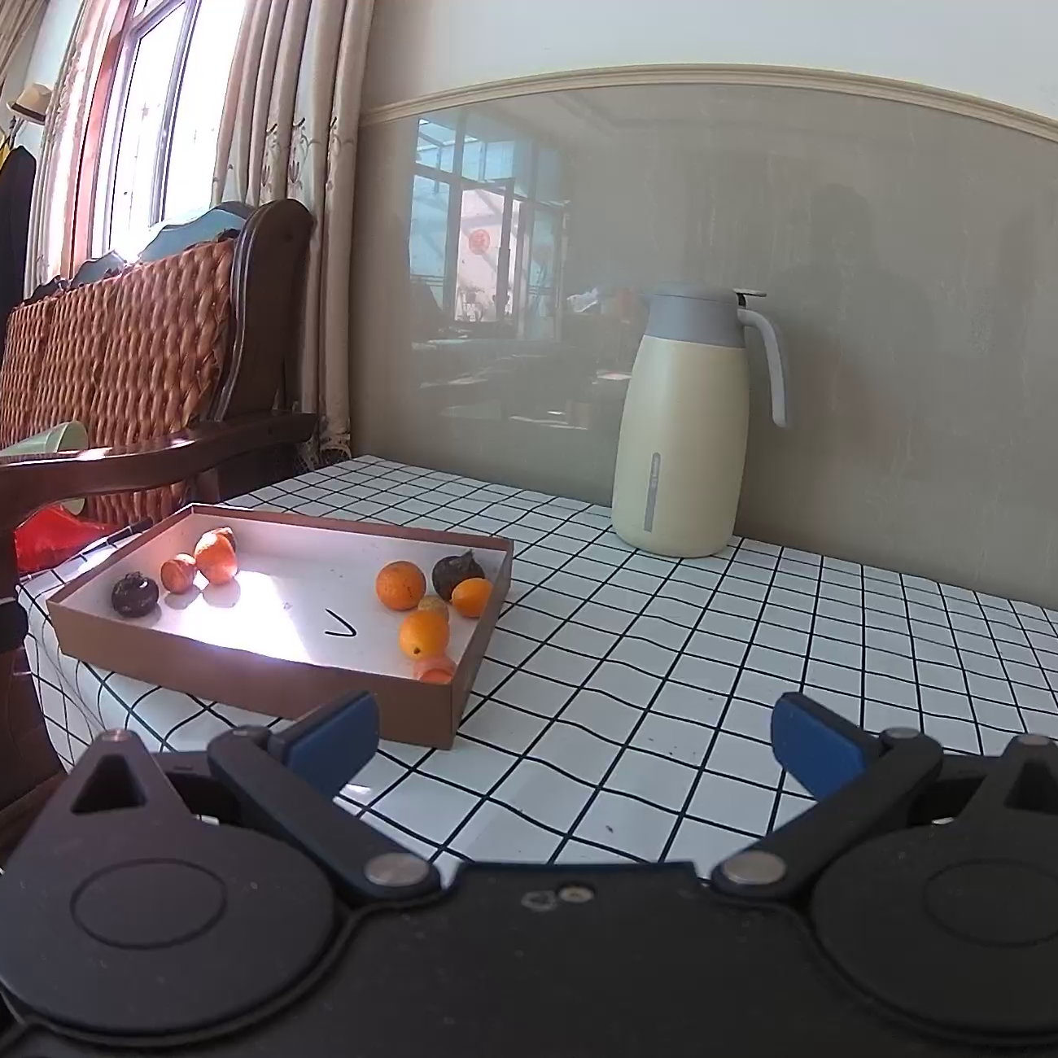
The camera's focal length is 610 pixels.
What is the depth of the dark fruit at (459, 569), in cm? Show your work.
Actual size ~ 3.9 cm
Opposite edges: (434, 588), (474, 559)
Size in pixels = sqrt((474 - 434)**2 + (588 - 559)**2) = 49 px
Distance = focal length * actual size / size in pixels = 610 * 3.9 / 49 = 48.6 cm
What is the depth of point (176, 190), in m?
1.128
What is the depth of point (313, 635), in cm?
41.4
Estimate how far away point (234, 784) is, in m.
0.069
